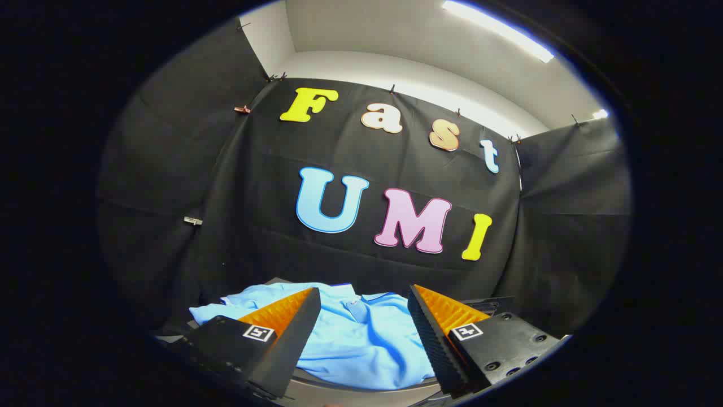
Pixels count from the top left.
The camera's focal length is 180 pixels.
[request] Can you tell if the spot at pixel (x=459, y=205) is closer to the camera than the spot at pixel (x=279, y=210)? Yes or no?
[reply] No
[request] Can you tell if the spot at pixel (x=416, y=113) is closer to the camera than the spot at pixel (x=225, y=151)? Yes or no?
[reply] No
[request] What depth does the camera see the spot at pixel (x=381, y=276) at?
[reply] About 81.3 centimetres
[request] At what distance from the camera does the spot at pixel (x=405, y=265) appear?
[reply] About 83.6 centimetres
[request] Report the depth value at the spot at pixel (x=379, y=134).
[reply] About 87.0 centimetres
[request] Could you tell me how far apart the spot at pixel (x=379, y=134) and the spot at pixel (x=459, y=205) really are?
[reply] About 60.3 centimetres
